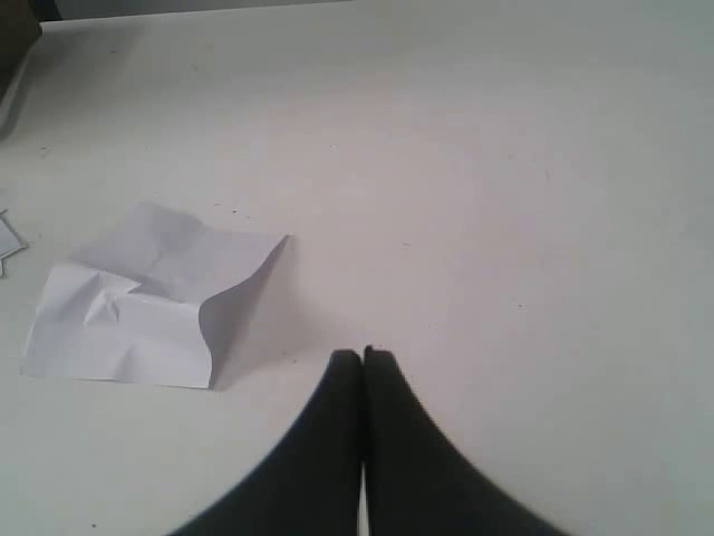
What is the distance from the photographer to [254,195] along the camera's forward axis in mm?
391

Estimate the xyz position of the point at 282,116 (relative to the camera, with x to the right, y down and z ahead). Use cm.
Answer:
(-6.2, -10.9, 47.2)

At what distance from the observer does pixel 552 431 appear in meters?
0.25

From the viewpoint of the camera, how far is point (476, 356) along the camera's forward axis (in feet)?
0.92

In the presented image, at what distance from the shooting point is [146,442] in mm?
260

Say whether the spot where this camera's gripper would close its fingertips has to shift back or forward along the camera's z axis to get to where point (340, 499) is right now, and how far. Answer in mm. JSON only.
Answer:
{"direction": "back", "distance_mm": 53}

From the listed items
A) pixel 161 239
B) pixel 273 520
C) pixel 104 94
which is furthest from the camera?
pixel 104 94

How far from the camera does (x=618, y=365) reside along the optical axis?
274 mm

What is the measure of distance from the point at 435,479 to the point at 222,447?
209mm

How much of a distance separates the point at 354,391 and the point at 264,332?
0.697ft

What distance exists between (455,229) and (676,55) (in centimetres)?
33.0

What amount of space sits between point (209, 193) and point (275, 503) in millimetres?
352

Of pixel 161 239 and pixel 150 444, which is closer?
pixel 150 444

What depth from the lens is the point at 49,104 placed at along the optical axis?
51.0 cm

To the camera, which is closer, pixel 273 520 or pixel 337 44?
pixel 273 520

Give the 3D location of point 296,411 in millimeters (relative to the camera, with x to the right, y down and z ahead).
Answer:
(-28, 81, 266)

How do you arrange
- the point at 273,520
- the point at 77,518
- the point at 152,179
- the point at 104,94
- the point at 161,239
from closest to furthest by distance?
the point at 273,520
the point at 77,518
the point at 161,239
the point at 152,179
the point at 104,94

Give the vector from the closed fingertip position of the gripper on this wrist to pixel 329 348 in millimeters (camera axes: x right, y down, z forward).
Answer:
(-15, 24, 171)

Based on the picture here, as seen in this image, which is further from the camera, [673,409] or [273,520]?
[673,409]

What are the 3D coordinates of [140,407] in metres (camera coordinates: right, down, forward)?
(-0.106, 0.081, 0.274)

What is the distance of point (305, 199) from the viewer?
1.264ft

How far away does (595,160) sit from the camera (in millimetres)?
403

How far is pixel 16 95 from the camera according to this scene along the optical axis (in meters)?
0.53

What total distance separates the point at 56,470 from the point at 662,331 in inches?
11.94

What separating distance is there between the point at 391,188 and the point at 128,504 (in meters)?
0.25

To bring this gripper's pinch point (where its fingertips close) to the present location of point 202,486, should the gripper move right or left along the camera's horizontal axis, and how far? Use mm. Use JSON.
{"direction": "left", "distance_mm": 69}

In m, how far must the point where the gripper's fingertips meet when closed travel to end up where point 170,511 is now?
0.16
